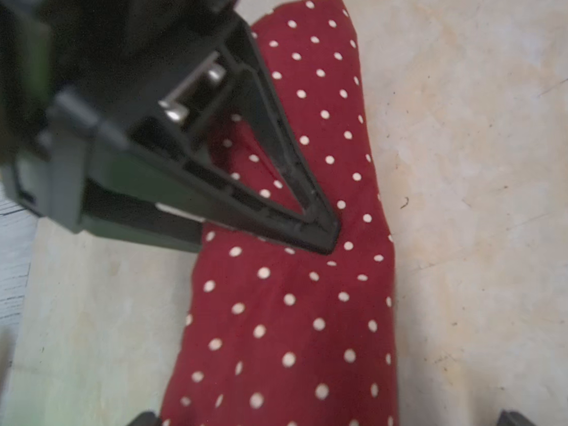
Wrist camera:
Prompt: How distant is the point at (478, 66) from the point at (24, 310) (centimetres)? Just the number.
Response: 51.7

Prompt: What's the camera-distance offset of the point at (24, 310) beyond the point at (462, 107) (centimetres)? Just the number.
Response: 30.3

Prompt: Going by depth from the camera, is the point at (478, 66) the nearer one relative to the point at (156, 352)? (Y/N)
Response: Y

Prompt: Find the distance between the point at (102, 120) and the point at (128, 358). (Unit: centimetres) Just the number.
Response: 22.1

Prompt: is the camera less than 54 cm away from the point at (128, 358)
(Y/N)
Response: Y

